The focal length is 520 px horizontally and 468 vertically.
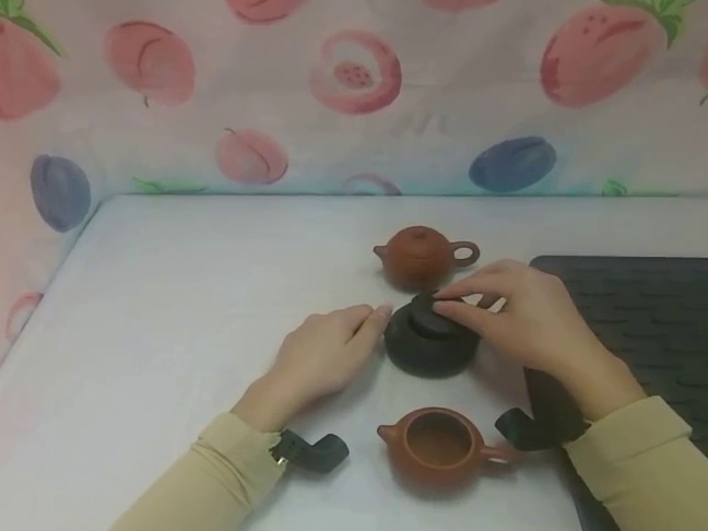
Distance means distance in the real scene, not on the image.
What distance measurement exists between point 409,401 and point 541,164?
0.373 metres

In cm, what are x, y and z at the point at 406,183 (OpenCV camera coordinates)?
(6.8, -11.8, 71.4)

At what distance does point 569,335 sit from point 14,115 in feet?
2.013

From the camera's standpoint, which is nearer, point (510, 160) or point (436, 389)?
point (436, 389)

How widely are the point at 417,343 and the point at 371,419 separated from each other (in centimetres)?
9.1

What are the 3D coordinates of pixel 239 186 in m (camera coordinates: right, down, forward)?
(-0.157, -0.119, 0.727)

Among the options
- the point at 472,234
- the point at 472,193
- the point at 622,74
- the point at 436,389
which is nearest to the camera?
the point at 436,389

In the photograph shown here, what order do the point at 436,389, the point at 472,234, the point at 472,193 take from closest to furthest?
the point at 436,389 < the point at 472,234 < the point at 472,193

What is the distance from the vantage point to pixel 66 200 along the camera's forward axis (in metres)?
0.661

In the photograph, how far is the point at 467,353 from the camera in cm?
51.0

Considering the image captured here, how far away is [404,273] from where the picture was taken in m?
0.588

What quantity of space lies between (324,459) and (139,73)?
48.9cm

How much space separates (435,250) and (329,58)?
24.7 cm

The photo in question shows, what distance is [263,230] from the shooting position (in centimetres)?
69.1

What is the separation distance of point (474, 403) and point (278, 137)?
410 mm

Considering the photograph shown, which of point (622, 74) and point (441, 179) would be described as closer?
point (622, 74)

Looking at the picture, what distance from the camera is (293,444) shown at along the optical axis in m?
0.413

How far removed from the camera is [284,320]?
0.564 metres

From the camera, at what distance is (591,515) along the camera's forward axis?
1.272ft

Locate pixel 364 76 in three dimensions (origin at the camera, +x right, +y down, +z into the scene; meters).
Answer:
(0.010, -0.221, 0.581)

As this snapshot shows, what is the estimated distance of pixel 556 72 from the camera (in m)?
0.562

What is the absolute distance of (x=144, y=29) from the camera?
1.797ft
